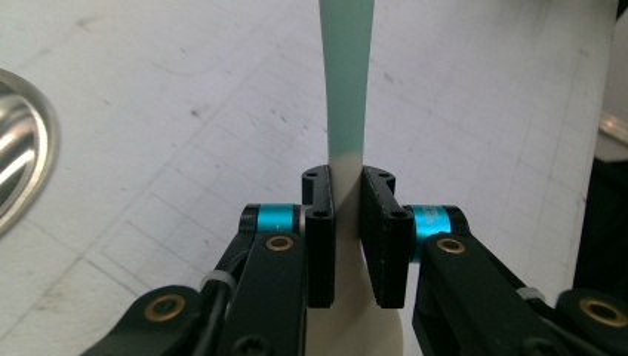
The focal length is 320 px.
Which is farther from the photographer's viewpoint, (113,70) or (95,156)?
(113,70)

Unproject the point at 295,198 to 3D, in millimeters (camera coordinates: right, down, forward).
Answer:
(-12, 12, 199)

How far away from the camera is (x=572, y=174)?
236 millimetres

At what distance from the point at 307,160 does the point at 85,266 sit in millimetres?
136

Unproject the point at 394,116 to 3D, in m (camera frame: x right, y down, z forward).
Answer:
(0.059, -0.045, 0.237)

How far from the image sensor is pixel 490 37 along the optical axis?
11.55 inches

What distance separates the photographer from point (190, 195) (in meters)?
0.19

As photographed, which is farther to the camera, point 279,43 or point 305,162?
point 279,43

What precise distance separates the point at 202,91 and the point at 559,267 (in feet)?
0.86

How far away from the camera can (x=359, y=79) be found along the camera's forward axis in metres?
0.09

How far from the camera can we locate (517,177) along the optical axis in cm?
22.8

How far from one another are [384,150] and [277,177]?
7.6 cm

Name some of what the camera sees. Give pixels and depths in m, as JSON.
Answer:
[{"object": "spatula", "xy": [345, 89], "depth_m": 0.085}]

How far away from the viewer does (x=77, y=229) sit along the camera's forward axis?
0.17m

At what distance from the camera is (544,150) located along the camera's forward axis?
24.3 cm

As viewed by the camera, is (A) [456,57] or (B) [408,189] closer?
(B) [408,189]

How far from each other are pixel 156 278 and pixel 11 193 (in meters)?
0.09

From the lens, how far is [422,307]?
0.07 m
